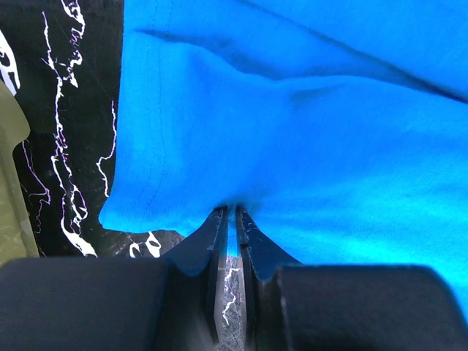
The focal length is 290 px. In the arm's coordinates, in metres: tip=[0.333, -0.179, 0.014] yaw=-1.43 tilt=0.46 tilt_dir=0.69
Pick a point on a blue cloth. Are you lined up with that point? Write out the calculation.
Blue cloth: at (314, 113)
Going straight down, the gripper lands at: (231, 214)
Gap right in the picture: about 0.035 m
Gap up in the picture: about 0.056 m
Picture right, in the arm's axes = (cos(yaw), sin(yaw)) = (cos(-1.43), sin(-1.43)) = (0.140, -0.990)
Picture up, in the arm's axes = (-sin(yaw), cos(yaw)) = (0.990, 0.140)
Move = gap right * picture right + gap up * picture up = 0.035 * (0.140, -0.990) + 0.056 * (0.990, 0.140) = (0.060, -0.027) m
Goal = tip + move = (0.333, -0.179) + (0.060, -0.027) = (0.393, -0.206) m
Length of the move = sqrt(0.060^2 + (-0.027)^2) = 0.066 m
Lined up (within 0.02 m)? 0.066 >= 0.02, so no
